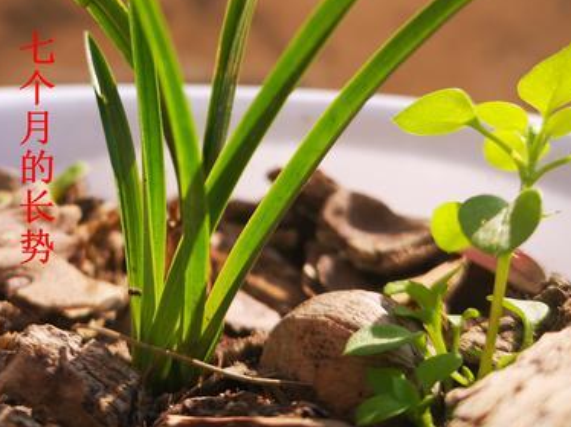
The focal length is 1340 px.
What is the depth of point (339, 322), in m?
0.21
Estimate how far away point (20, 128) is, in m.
0.35
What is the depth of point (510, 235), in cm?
19.3
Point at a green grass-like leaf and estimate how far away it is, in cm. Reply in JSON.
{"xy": [185, 138], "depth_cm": 19.6}
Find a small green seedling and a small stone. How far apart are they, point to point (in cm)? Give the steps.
Small green seedling: pixel (529, 163), depth ≈ 21.1 cm
Small stone: pixel (327, 342), depth ≈ 21.3 cm
Offset across the image ≈ 4.2 cm
Depth offset = 21.3 − 21.1 = 0.2 cm
Straight-line distance = √(offset across the image² + depth offset²) = √(4.2² + 0.2²) = 4.2 cm
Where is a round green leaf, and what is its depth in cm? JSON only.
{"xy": [437, 113], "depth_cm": 21.0}
